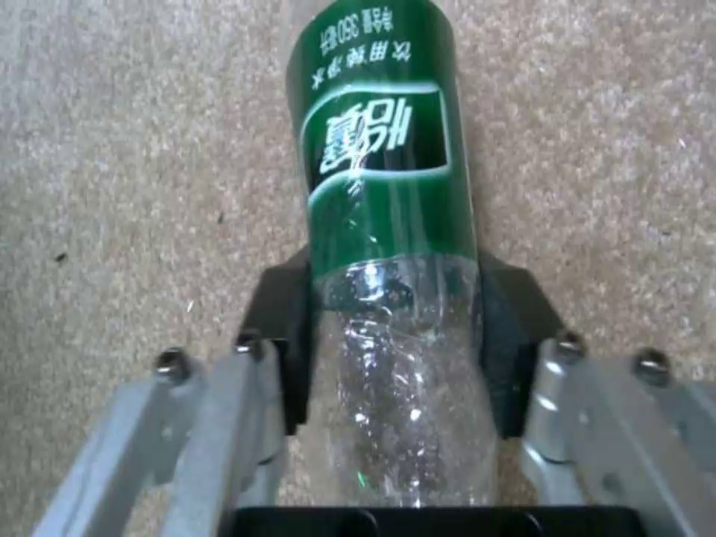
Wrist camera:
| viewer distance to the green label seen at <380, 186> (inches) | 3.7 |
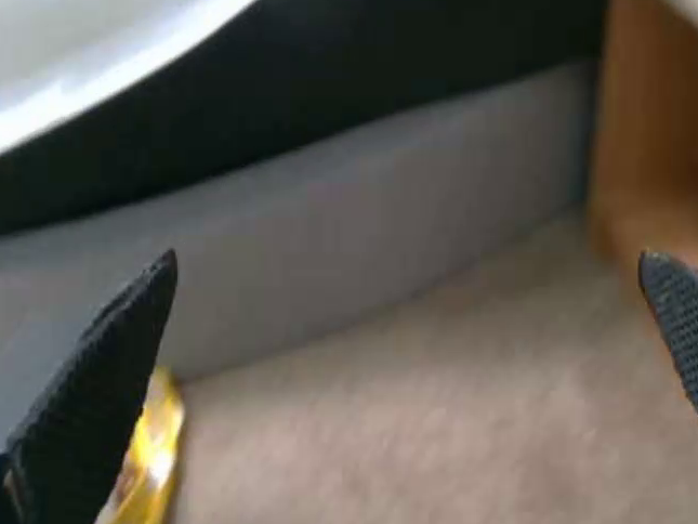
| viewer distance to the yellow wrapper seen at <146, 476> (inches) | 22.1 |
